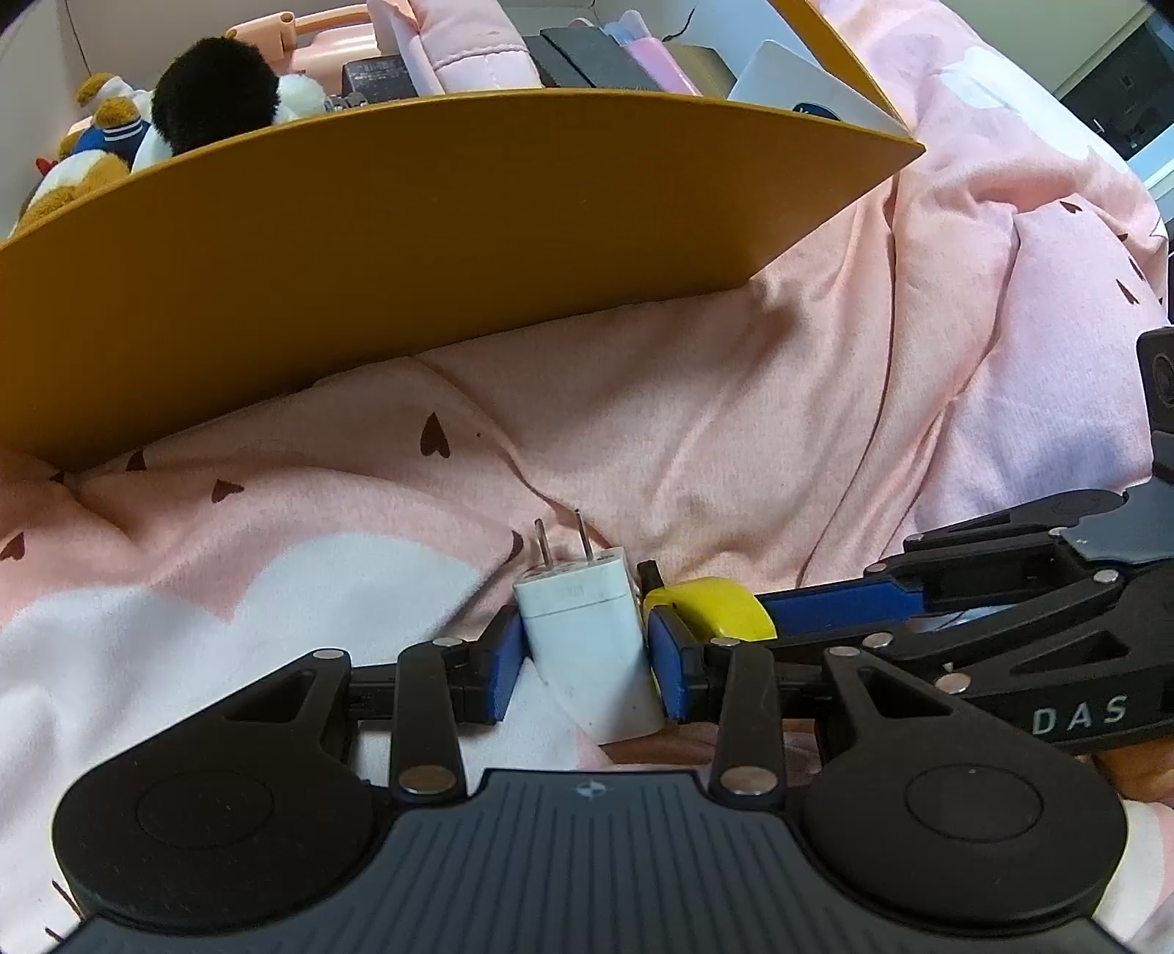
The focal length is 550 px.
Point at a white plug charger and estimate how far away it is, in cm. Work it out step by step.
Pixel: (582, 638)
Endpoints: (528, 646), (641, 618)
Apparent size = √((641 - 528)² + (646 - 618)²) = 116 px
Actual size ≈ 3.1 cm
Depth = focal length · actual size / apparent size = 550 · 3.1 / 116 = 14.7 cm
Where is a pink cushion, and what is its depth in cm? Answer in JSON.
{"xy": [469, 44], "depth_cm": 11.1}
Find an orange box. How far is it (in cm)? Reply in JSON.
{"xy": [412, 243], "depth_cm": 11.2}
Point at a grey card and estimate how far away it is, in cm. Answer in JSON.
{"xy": [799, 88], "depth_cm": 12.7}
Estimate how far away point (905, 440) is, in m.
0.193
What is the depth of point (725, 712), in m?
0.081
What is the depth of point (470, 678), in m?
0.105
